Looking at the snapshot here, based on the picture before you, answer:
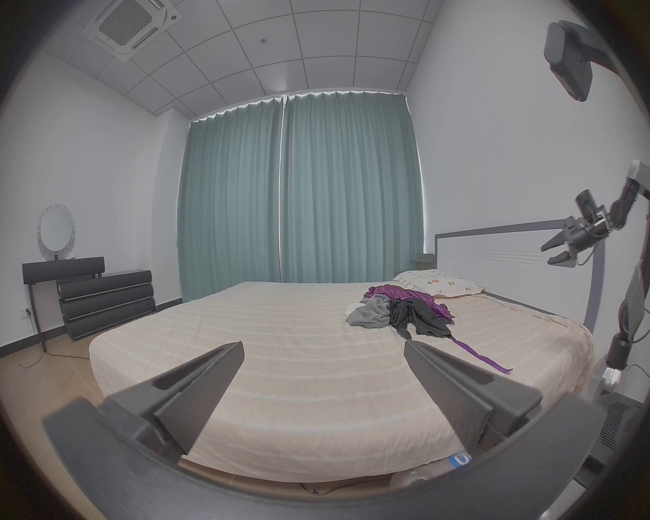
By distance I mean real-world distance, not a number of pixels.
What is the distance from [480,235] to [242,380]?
1.510 metres

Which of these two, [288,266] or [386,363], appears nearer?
[386,363]

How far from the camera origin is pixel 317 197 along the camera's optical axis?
1.933m

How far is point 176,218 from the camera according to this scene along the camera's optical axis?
205.8cm

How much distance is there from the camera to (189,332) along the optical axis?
1.883 ft

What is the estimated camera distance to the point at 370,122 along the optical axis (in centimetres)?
183.2

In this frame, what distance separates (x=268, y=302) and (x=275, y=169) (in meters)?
1.628

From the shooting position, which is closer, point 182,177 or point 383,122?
point 383,122

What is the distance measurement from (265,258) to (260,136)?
5.240ft

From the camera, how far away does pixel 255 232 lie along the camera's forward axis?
1998 mm

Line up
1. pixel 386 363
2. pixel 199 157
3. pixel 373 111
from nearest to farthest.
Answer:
pixel 386 363, pixel 373 111, pixel 199 157

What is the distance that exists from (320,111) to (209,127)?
1.702 m

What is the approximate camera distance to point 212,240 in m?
2.064

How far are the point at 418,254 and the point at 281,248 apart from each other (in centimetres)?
160.6

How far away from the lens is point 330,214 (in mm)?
1938

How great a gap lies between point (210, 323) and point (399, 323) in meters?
0.819

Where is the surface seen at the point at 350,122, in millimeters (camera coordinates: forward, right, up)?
(1848, 324, 1733)

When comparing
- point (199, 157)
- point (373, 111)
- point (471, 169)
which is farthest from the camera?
point (199, 157)

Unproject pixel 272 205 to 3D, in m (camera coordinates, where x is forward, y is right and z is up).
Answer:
(1.962, -0.616, 0.638)

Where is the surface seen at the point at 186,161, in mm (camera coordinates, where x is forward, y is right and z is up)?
(2017, -2098, 1502)

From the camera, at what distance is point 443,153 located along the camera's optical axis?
130.2cm

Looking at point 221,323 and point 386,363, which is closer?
point 386,363

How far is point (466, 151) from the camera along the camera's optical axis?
3.257ft
